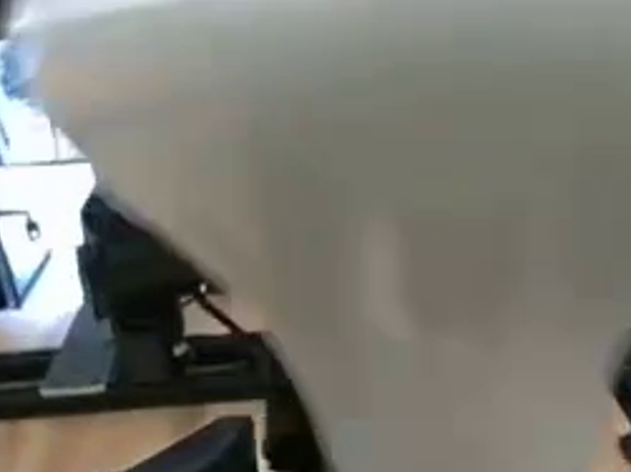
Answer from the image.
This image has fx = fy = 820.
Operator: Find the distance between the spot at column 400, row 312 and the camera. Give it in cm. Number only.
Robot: 7.9
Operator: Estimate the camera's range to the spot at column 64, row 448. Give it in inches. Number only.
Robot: 24.3
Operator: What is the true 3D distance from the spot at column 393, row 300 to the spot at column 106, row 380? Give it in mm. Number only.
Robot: 615
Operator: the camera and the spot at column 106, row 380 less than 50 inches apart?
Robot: yep
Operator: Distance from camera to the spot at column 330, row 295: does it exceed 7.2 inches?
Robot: nope
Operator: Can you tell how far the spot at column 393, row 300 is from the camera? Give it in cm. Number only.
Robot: 7.8
